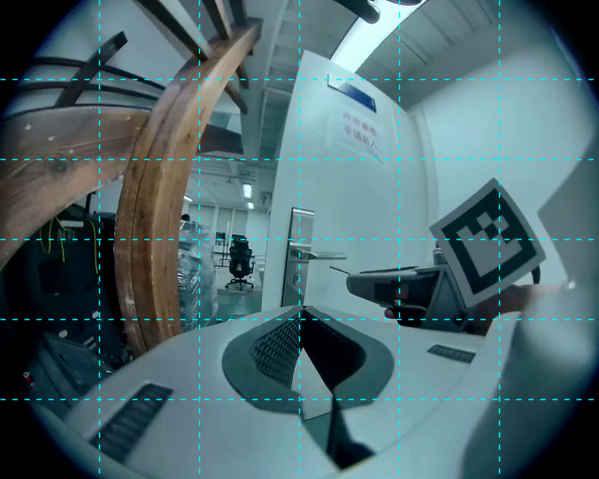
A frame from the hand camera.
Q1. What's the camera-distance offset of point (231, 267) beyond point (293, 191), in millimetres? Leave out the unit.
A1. 2448

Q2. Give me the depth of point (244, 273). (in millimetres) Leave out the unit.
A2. 2880

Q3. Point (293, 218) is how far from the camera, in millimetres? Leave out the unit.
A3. 386

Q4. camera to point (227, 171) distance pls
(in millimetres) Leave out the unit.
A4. 2672

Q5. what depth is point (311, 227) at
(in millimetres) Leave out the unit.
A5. 406

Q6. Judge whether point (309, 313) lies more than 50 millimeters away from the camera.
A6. Yep

